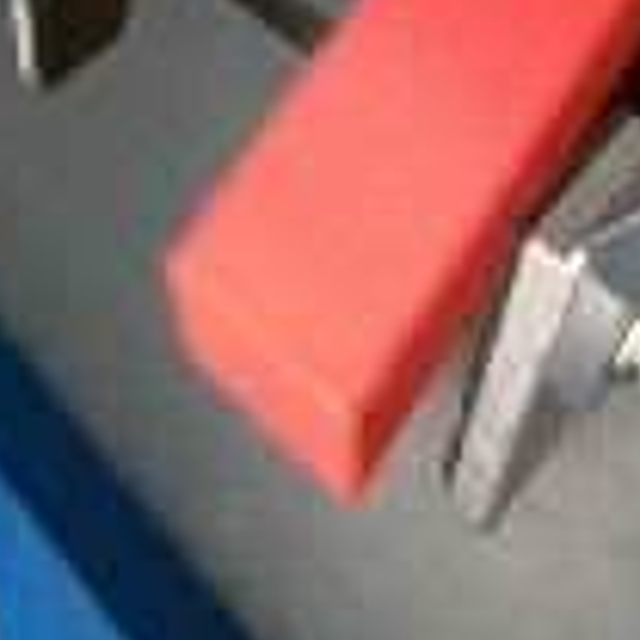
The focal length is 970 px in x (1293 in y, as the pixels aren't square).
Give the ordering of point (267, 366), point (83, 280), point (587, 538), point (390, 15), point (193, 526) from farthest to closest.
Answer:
point (83, 280)
point (193, 526)
point (587, 538)
point (390, 15)
point (267, 366)

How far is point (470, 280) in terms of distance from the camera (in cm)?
17.1

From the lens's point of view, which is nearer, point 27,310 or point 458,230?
point 458,230

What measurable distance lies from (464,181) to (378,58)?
0.082ft

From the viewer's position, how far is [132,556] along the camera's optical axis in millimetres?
278

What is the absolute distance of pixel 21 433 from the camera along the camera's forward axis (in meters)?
0.290

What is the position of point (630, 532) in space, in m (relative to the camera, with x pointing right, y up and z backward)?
(0.075, -0.039, -0.244)

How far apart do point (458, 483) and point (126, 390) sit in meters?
0.192

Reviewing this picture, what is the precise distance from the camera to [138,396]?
0.306 m

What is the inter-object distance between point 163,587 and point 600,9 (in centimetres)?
16.8

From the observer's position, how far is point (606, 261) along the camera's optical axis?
10.7 centimetres

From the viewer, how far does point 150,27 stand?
1.004ft

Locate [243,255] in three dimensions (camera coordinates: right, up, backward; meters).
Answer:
(-0.013, 0.008, -0.163)

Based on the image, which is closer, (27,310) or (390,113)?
(390,113)

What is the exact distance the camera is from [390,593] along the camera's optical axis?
269mm

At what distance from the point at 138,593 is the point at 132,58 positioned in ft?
0.422

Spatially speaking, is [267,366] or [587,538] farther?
[587,538]

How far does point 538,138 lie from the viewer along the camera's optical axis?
0.564 feet

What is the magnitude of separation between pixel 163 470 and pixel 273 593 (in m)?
0.047

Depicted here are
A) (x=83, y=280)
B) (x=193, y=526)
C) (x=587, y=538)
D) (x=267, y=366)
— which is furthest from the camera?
(x=83, y=280)

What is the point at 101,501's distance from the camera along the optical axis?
0.290 metres

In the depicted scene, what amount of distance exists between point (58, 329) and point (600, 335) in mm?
241

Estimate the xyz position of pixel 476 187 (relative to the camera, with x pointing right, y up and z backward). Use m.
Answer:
(0.026, 0.016, -0.167)
